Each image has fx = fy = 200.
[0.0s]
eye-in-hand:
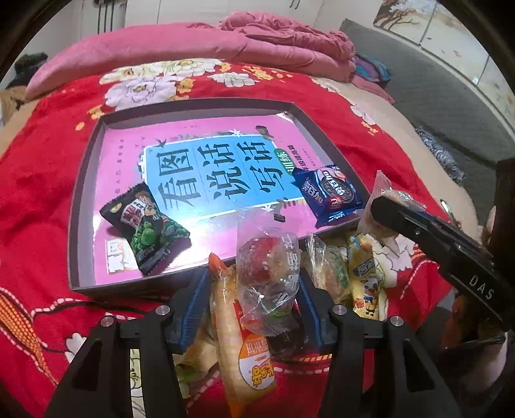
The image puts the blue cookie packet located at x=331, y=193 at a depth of 20 cm.
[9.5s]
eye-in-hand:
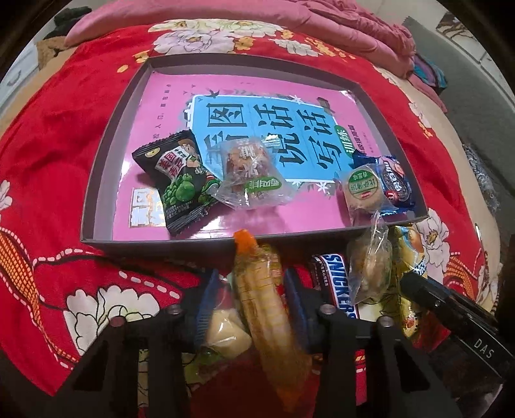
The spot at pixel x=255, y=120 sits 18 cm from the camera.
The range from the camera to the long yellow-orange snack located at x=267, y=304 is 9 cm.
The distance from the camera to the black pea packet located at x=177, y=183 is 12 cm.
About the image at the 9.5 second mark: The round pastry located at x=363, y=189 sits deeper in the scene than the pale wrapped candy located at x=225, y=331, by 5 cm.
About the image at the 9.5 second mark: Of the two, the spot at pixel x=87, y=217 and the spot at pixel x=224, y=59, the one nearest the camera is the spot at pixel x=87, y=217.
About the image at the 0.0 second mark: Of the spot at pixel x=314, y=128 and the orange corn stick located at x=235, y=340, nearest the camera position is the orange corn stick located at x=235, y=340.
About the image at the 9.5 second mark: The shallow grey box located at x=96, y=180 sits 10 cm from the camera.
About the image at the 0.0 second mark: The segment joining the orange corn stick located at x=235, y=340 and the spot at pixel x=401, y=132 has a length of 87 cm.
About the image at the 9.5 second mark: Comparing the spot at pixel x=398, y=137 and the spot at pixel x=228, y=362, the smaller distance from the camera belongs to the spot at pixel x=228, y=362.
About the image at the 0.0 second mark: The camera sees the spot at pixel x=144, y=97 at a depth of 26 cm.
